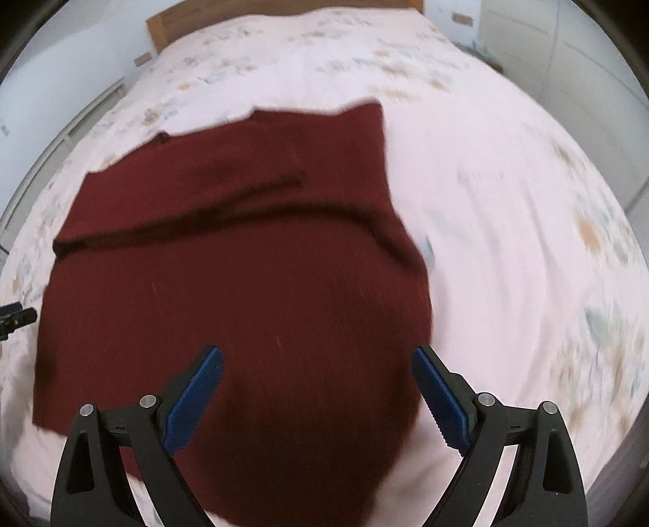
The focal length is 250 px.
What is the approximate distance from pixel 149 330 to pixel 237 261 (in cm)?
9.9

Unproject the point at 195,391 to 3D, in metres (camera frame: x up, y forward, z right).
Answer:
(-0.043, 0.079, -0.047)

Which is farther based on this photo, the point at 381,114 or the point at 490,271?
the point at 381,114

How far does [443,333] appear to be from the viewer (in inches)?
6.23

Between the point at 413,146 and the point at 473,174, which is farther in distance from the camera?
the point at 413,146

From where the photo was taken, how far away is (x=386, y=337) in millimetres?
150

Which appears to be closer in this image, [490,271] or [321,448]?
[321,448]

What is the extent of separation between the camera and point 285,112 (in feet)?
0.912

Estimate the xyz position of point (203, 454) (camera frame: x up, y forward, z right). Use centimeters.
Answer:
(-12.4, 12.9, -8.2)

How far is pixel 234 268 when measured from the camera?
0.618 ft

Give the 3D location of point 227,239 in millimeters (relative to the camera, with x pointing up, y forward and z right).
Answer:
(32, 201, -78)

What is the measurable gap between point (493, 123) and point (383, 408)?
0.423 m

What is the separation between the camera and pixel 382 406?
135 millimetres

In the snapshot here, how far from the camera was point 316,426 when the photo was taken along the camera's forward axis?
135 millimetres

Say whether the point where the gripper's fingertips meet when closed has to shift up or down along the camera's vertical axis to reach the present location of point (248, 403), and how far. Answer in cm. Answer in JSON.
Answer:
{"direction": "down", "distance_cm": 4.6}

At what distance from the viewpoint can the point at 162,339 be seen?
6.62 inches

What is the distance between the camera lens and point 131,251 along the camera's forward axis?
21.3cm

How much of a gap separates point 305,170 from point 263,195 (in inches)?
1.85

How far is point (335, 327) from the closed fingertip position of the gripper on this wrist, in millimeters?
32

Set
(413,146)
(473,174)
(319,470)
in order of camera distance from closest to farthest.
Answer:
(319,470) < (473,174) < (413,146)

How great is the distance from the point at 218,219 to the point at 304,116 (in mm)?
176

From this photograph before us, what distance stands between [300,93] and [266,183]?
0.252m

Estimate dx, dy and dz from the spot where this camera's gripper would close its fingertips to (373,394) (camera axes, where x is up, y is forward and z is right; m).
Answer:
(-0.035, 0.009, 0.031)

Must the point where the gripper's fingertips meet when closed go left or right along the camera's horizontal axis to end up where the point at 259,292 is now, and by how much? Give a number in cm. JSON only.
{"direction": "left", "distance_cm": 4.4}

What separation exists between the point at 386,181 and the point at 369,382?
165 millimetres

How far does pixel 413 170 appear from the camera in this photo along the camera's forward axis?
22.7cm

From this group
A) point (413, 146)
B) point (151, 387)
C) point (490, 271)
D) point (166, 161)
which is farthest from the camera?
point (166, 161)
